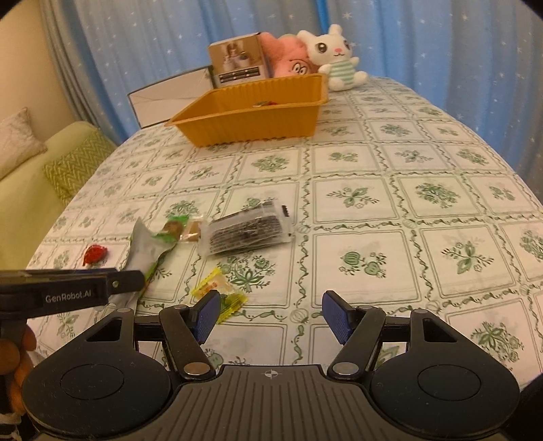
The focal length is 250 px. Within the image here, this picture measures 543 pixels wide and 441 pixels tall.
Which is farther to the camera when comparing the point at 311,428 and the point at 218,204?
the point at 218,204

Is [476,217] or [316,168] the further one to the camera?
[316,168]

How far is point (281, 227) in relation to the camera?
22.7 centimetres

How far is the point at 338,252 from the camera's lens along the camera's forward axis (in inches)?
8.42

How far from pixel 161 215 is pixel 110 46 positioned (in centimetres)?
131.6

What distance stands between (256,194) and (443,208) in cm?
21.3

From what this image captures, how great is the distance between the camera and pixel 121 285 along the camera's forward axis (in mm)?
175

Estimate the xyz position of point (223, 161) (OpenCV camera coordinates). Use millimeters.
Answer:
(-74, -114, 380)

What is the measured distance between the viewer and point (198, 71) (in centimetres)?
55.1

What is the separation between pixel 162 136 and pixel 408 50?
32.29 inches

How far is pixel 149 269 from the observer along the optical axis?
228 mm

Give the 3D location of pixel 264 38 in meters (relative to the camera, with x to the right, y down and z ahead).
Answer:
(-0.016, -0.502, 0.509)

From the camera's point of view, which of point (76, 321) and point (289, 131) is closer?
point (76, 321)

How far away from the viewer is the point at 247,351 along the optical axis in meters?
0.167

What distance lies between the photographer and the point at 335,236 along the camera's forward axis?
0.227 m

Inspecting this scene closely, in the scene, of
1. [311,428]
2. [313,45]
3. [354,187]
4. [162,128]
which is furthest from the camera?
[162,128]

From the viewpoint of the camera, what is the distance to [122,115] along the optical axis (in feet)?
3.863

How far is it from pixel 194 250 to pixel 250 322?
10.4 cm

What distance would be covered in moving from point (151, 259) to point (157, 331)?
0.169m

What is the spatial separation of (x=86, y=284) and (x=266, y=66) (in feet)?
2.150

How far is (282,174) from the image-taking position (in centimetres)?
31.7

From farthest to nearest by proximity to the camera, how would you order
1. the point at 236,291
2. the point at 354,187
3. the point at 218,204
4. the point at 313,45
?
the point at 313,45 > the point at 218,204 > the point at 354,187 > the point at 236,291

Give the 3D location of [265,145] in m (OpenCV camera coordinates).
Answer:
(-0.009, -0.144, 0.390)
